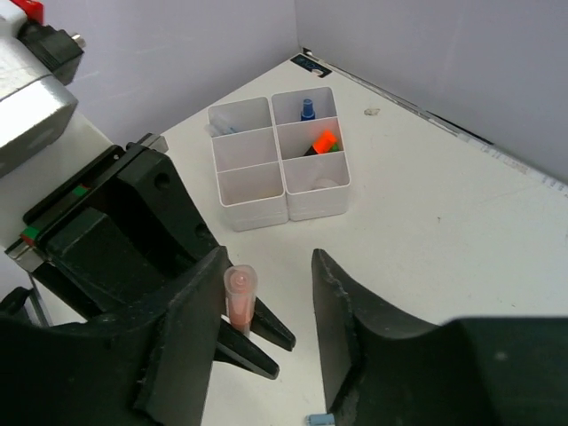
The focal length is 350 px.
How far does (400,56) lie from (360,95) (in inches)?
3.99

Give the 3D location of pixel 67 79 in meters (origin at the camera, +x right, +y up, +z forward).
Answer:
(-0.073, 0.047, 0.116)

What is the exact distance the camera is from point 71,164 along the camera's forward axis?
0.466 ft

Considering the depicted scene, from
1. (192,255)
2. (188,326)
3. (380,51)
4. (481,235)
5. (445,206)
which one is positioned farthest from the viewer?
(380,51)

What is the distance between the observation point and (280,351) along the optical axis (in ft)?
1.447

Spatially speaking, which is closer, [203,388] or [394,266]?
[203,388]

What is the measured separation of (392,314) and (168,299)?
0.055m

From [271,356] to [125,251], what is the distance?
344mm

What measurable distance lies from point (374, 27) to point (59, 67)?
683 millimetres

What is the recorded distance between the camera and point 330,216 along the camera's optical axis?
1.800 ft

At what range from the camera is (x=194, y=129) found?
70.3 cm

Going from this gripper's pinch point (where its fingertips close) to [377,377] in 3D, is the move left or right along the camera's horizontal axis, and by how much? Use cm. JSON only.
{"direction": "right", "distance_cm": 2.1}

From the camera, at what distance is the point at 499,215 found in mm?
518

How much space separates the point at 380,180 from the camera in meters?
0.579

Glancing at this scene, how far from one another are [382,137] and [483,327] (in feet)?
2.109

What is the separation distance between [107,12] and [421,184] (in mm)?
581

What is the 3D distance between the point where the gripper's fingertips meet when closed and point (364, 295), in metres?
0.062

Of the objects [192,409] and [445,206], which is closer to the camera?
[192,409]

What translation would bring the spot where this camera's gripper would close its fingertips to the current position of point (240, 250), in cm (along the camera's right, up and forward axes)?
(-6.0, -3.3, 38.2)

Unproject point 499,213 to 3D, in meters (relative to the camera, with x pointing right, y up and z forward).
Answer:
(0.324, 0.007, 0.519)

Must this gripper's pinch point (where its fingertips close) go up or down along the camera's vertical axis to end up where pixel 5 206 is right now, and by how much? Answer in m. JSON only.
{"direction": "up", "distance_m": 0.021}

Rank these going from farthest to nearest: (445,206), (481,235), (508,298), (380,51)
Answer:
(380,51) → (445,206) → (481,235) → (508,298)

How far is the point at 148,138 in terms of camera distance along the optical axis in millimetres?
166

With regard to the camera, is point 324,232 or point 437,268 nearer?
point 437,268

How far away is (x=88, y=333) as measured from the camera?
4.2cm

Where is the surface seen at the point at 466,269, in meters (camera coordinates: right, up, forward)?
(0.251, -0.070, 0.475)

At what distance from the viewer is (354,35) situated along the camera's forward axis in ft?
2.315
